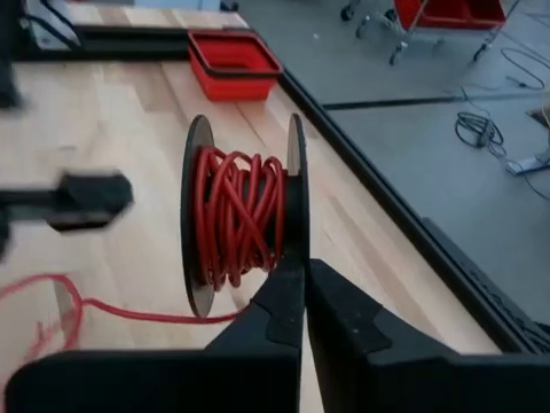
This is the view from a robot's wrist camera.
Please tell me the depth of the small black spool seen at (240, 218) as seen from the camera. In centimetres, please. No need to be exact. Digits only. 11
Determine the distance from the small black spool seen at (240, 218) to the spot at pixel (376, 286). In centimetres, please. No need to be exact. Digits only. 30
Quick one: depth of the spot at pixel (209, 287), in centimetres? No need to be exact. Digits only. 12
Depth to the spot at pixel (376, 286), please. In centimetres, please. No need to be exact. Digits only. 38
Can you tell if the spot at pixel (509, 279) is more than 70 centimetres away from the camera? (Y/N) Y
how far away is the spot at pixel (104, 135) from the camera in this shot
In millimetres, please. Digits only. 421
